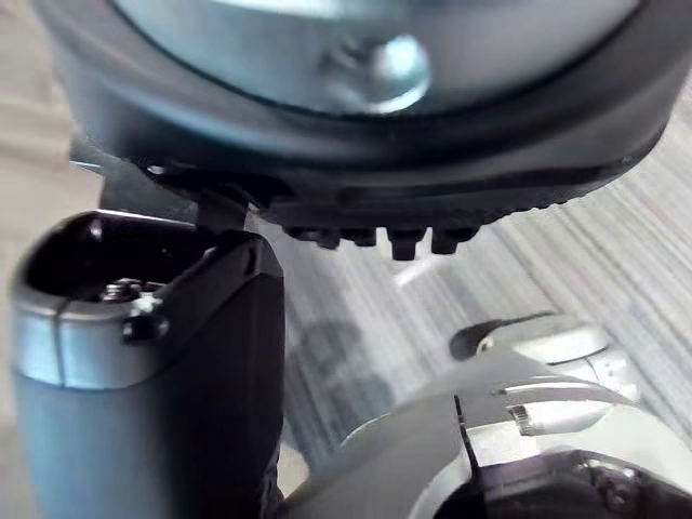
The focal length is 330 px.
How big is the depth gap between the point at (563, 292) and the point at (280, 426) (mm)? 464 millimetres
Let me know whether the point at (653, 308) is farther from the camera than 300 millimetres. yes
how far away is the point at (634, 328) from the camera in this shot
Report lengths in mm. 507 millimetres
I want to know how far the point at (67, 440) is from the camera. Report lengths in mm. 44 millimetres
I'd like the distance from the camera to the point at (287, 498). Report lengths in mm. 66 millimetres
